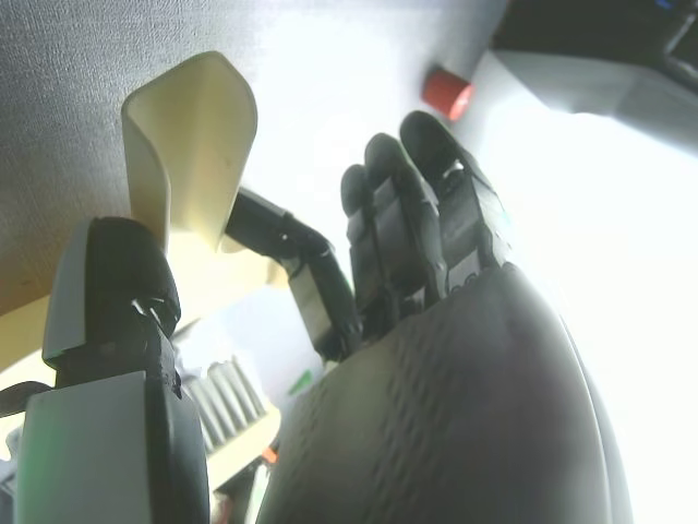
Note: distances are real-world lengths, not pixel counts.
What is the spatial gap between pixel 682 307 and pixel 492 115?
0.253 metres

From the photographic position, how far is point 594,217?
32.2cm

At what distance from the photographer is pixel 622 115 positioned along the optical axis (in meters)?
0.264

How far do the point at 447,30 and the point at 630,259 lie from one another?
0.257m

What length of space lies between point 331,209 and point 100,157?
6.41 inches

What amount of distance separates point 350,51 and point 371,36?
0.016 metres

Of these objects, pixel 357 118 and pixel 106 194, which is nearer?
pixel 106 194

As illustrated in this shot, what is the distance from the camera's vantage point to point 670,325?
34.3 cm

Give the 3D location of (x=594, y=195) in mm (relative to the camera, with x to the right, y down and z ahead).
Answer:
(198, -67, 310)

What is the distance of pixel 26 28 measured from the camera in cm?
8.7

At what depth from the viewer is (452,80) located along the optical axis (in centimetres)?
25.6

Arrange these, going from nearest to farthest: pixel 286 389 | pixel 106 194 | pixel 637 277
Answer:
pixel 106 194, pixel 637 277, pixel 286 389

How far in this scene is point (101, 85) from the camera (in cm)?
10.9

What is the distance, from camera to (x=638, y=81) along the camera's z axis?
276mm

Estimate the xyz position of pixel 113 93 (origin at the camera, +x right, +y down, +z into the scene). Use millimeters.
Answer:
(-83, -58, 113)

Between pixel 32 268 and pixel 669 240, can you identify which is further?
pixel 669 240

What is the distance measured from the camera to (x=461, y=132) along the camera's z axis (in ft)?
1.149

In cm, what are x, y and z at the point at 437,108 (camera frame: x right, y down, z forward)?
(5.1, -12.2, 26.5)

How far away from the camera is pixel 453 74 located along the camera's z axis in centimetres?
26.0

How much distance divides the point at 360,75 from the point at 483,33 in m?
0.150

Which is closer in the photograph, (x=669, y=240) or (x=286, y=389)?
(x=669, y=240)

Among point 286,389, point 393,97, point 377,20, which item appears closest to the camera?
point 377,20
